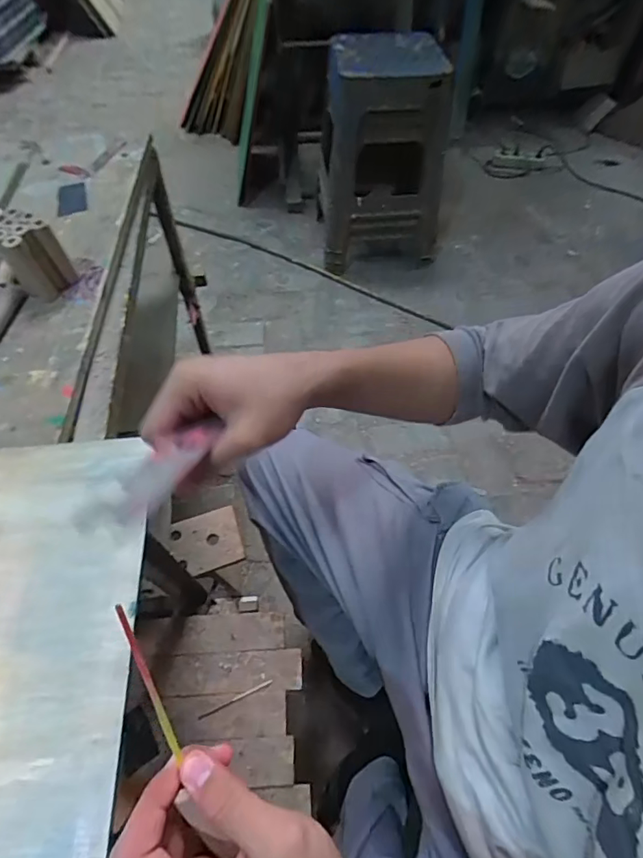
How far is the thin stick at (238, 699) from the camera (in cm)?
62.1
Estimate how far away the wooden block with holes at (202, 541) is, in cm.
71.6
